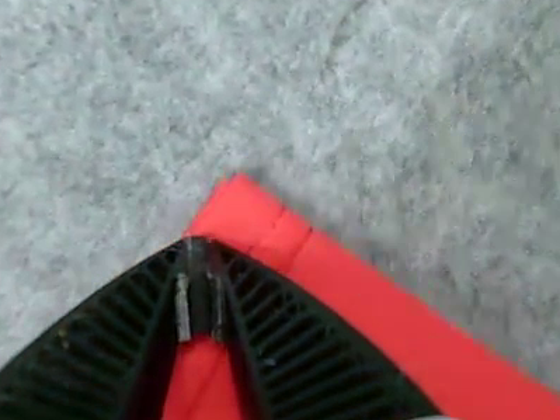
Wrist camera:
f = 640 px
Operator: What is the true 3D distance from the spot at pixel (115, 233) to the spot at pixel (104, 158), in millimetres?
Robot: 15 mm.
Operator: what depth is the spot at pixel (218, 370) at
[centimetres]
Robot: 12.6 cm.
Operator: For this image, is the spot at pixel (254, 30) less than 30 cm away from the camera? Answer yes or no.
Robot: Yes.
